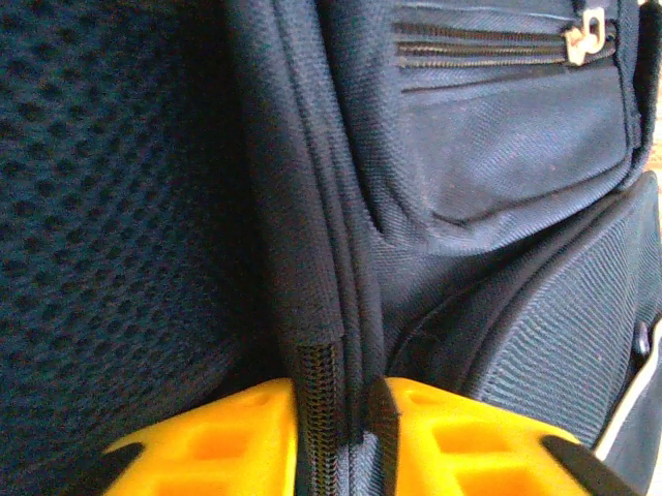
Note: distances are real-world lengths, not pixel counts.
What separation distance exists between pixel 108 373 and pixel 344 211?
5.3 centimetres

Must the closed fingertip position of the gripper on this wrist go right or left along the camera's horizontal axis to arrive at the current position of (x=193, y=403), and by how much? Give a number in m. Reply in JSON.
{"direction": "left", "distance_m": 0.031}

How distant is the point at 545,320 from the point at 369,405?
6.2 centimetres

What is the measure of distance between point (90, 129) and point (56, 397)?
0.156ft

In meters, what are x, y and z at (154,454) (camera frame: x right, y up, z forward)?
(-0.027, -0.031, 0.061)

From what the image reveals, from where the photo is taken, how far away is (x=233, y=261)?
8.8 cm

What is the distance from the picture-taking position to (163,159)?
0.248ft

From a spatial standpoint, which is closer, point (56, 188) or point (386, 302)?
point (56, 188)

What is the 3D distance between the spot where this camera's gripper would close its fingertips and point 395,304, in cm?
2.5

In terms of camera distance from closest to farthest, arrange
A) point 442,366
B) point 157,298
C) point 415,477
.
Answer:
1. point 415,477
2. point 157,298
3. point 442,366

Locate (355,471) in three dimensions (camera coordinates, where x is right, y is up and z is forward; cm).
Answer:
(0.5, -4.9, 8.7)

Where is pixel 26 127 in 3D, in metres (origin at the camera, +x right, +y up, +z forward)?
(-0.047, 0.019, 0.061)

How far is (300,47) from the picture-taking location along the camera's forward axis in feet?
0.212

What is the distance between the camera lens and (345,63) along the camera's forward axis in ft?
0.232

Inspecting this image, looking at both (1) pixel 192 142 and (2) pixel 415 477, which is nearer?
(2) pixel 415 477

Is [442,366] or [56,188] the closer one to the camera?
[56,188]

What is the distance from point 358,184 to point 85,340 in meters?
0.057

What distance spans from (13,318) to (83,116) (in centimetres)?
3.5

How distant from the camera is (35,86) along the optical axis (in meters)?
0.061

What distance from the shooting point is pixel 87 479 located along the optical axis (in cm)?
5.5

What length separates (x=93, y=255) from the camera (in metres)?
0.070

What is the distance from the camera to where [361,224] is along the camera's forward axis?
0.261 ft

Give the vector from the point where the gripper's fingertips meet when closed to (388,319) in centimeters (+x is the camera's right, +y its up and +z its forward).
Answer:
(1.1, 1.7, 0.6)

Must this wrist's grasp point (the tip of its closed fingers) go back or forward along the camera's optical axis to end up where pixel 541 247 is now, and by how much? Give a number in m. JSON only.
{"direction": "forward", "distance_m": 0.031}

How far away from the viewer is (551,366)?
122 millimetres

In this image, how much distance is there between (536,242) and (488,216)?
0.037m

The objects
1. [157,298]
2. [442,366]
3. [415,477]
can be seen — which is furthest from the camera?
[442,366]
